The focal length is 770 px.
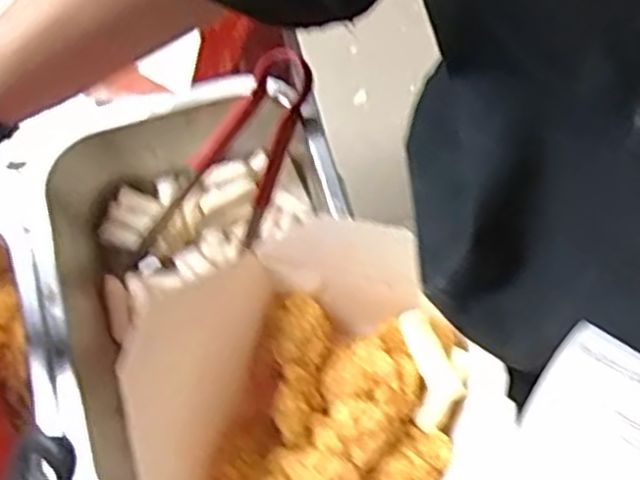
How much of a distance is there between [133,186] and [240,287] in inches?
9.94

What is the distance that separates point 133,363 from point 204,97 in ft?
0.934

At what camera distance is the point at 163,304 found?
398mm

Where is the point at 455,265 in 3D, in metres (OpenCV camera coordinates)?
(0.062, 0.012, 0.343)

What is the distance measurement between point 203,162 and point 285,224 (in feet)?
0.259

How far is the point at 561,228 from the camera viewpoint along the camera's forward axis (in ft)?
1.058

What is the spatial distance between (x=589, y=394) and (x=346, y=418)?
17.4cm

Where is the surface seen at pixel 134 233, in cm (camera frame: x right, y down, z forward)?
(-13.9, -0.2, 62.9)

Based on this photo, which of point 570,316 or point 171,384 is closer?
point 570,316

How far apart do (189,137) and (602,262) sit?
41.3 cm

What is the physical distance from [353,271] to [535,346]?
0.502ft

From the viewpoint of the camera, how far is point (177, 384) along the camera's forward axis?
0.413m

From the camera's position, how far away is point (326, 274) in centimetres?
46.8

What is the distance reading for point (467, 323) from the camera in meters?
0.348

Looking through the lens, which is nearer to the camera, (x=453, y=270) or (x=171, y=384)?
(x=453, y=270)

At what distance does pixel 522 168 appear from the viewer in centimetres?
32.4

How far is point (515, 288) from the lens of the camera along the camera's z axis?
1.108 ft

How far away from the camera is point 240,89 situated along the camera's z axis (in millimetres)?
620

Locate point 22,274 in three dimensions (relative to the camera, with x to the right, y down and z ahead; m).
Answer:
(-0.201, 0.027, 0.570)

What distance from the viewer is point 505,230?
1.085 feet
